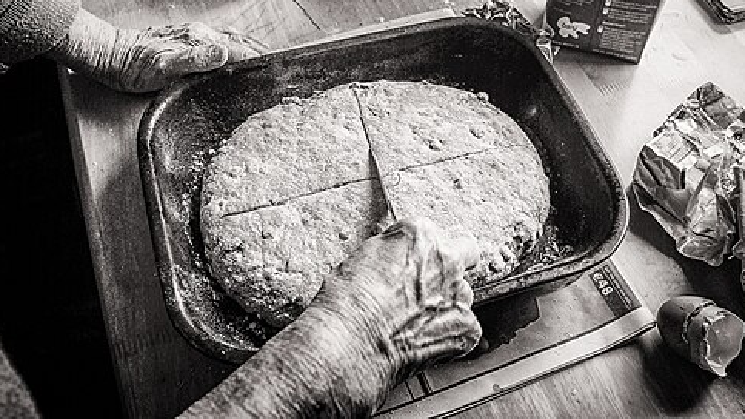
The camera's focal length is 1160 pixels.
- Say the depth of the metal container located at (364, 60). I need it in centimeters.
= 94.2
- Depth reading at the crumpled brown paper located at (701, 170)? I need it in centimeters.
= 89.7
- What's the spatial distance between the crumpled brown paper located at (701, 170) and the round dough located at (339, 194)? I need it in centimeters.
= 28.1
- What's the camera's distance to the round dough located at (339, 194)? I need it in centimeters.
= 87.5
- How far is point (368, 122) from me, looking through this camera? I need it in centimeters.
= 91.9
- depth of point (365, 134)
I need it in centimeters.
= 91.3
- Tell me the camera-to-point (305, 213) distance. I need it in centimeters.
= 86.3
